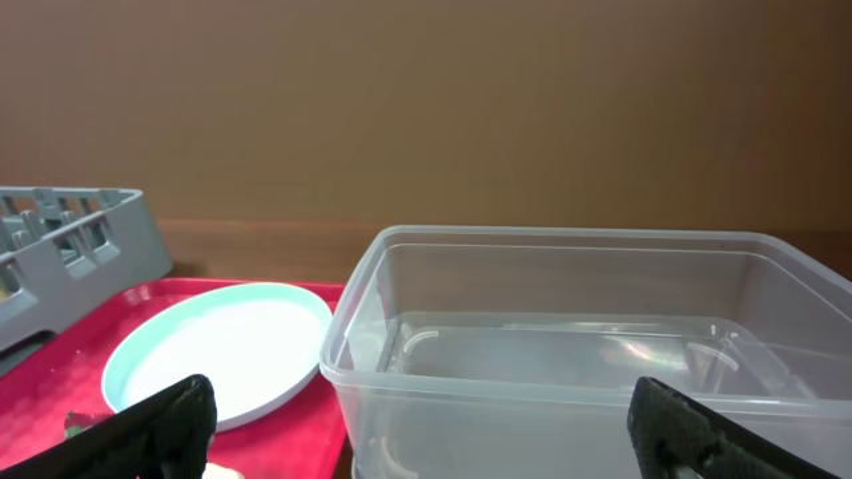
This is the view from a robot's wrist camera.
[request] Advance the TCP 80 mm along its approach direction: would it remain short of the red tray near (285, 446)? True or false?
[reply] True
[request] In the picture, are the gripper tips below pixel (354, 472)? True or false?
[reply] False
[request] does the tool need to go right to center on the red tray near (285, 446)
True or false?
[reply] False
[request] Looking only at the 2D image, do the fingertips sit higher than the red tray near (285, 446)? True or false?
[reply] True
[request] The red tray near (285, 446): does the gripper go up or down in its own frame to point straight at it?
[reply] Down
